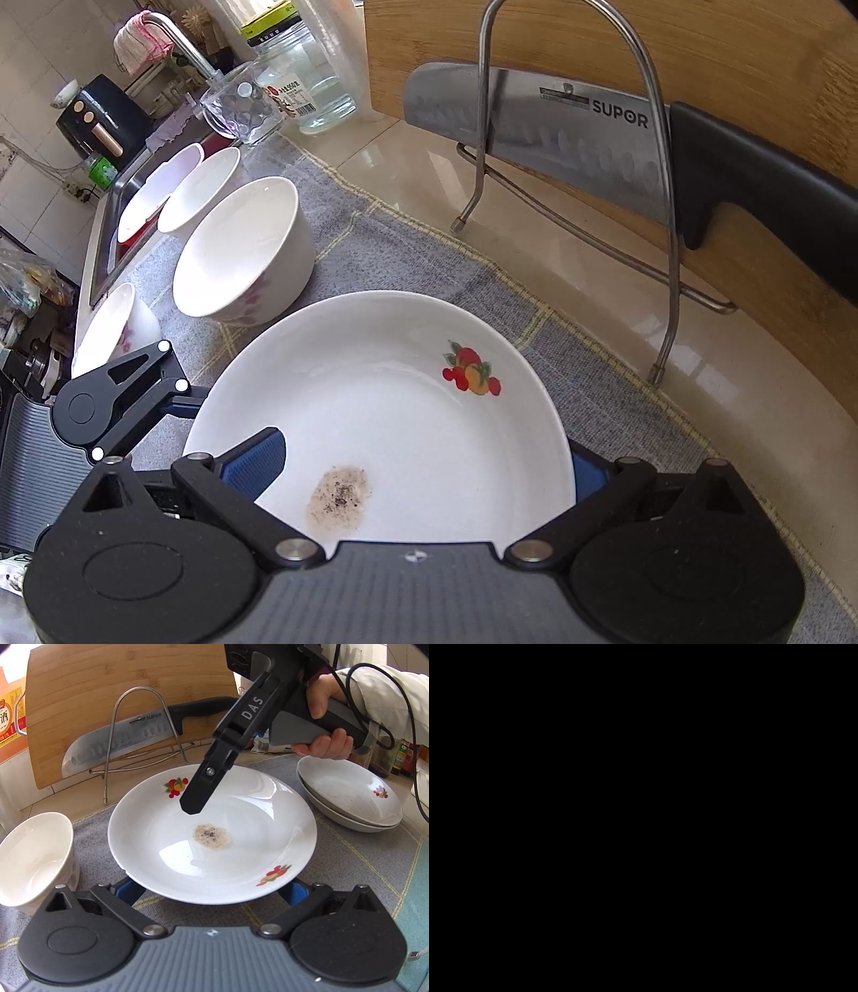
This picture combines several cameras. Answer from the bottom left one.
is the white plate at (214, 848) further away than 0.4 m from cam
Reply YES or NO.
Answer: NO.
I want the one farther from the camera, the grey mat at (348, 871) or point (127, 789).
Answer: Point (127, 789).
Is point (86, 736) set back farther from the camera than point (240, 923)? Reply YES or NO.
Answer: YES.
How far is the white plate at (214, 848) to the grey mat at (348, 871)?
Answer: Approx. 0.142 m.
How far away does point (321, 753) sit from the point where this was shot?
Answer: Approx. 0.166 m.
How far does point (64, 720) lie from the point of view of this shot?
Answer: Approx. 0.189 m.
